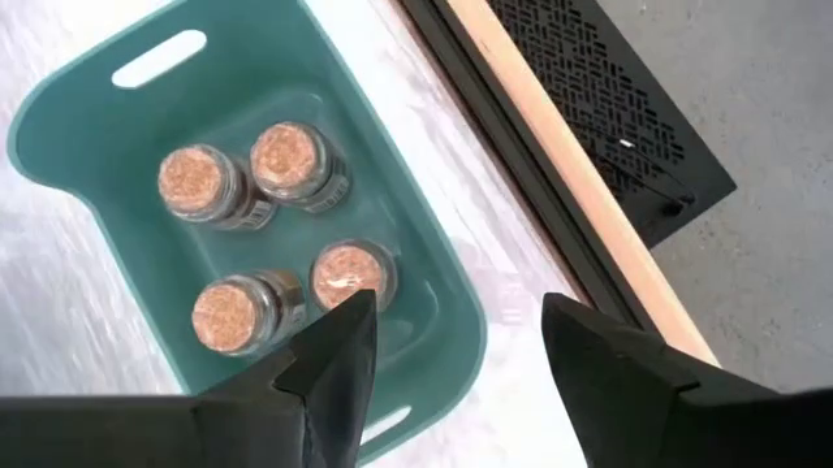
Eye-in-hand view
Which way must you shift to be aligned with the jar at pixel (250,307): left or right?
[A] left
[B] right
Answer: A
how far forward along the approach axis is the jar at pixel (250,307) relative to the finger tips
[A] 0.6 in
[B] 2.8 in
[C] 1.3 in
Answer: B
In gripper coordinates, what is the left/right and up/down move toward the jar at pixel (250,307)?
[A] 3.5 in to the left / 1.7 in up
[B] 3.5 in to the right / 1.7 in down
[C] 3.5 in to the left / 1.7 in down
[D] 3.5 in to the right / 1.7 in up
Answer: C
